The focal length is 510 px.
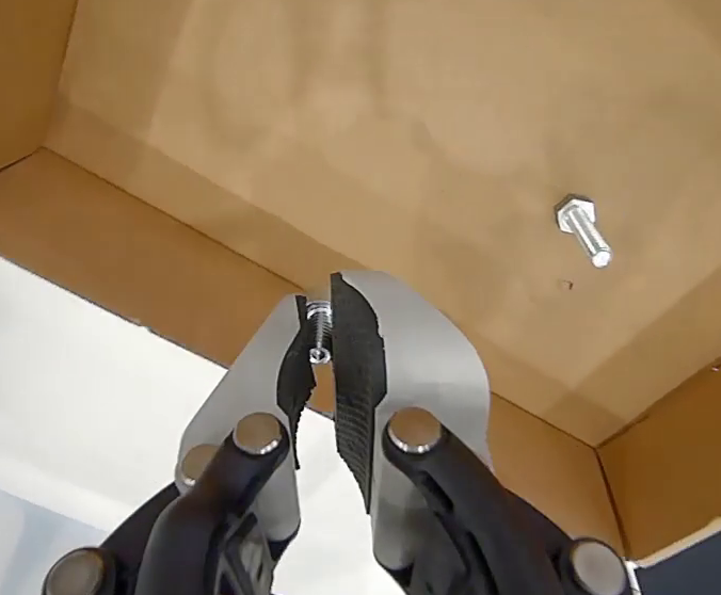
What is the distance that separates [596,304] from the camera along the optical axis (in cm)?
22.0

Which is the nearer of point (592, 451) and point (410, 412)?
point (410, 412)

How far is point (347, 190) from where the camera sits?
0.205 metres

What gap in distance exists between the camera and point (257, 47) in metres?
0.180

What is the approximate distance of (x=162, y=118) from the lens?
197 millimetres

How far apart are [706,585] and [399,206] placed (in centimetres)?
95.6

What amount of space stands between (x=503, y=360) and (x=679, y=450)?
8.9cm

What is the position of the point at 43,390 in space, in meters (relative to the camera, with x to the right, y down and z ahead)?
(-0.186, 0.054, 0.295)

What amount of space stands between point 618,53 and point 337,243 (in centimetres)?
12.4

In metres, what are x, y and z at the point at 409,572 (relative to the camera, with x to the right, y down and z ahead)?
(0.008, 0.050, 0.091)

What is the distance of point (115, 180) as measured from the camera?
0.213 meters

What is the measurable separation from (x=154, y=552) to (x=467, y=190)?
167 millimetres

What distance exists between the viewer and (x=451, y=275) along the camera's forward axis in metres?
0.221

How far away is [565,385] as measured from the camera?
0.247 meters

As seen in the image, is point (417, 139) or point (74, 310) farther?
point (74, 310)

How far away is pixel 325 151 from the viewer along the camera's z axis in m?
0.198

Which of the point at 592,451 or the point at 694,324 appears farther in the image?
the point at 592,451

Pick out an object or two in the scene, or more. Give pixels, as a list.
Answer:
- small silver bolt [319, 331]
